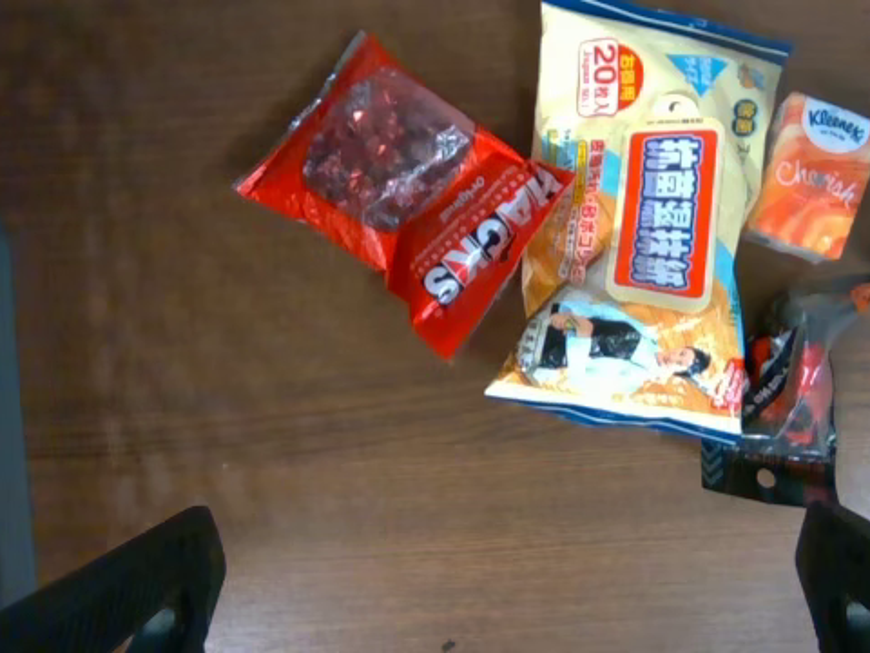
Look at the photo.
Query: Need the left-right offset of the packet seen at column 386, row 171 wrt the fingertips. Tell me briefly.
Result: About 6.5 cm to the left.
Query: up or down, end-effector frame, gripper line to the packet seen at column 386, row 171, how far
Tell me briefly.
Result: Looks like 1.1 cm up.
Query: How far forward must the end effector still travel before its fingertips draw level with the packet seen at column 386, row 171? Tell me briefly.
Result: I'd say 23.6 cm.
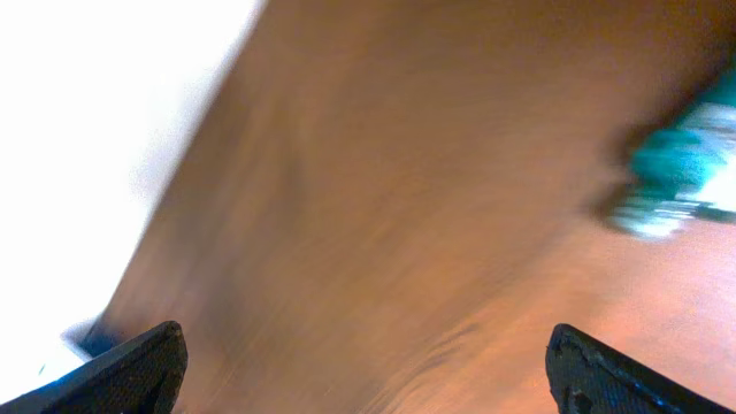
Query: Need the left-right offset of the blue mouthwash bottle wrt the fingertips. Tell me briefly.
Result: About 22.8 cm to the right.
Query: How far forward must the end effector still travel before its fingertips draw level with the blue mouthwash bottle? Tell me briefly.
Result: I'd say 18.5 cm.
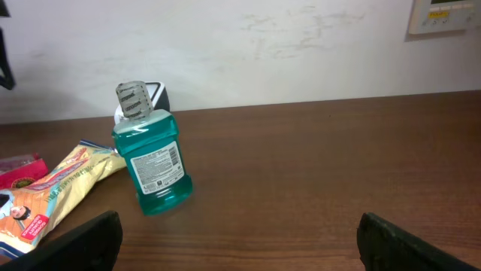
Query: Need the left-right offset of the bottle wrt the fingertips. Tell me briefly.
Result: About 10.8 cm to the left.
Query: How far forward must the end effector still travel before its fingertips draw level with the bottle? Tell me briefly.
Result: I'd say 18.1 cm.
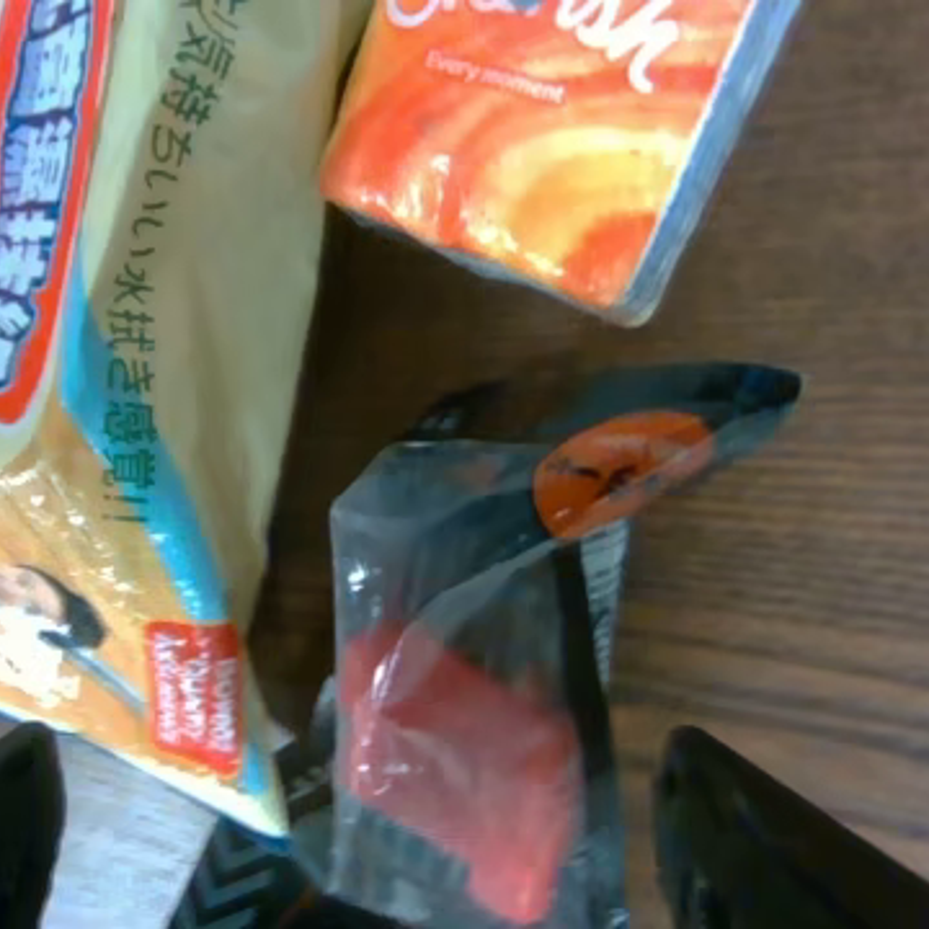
Query: Need the left-right offset of the snack packet seen at column 14, row 468 wrt the fingertips. Tell me briefly.
Result: About 5.2 cm to the left.
Query: How far forward must the end effector still travel before its fingertips draw level with the snack packet seen at column 14, row 468? Tell me briefly.
Result: I'd say 4.4 cm.
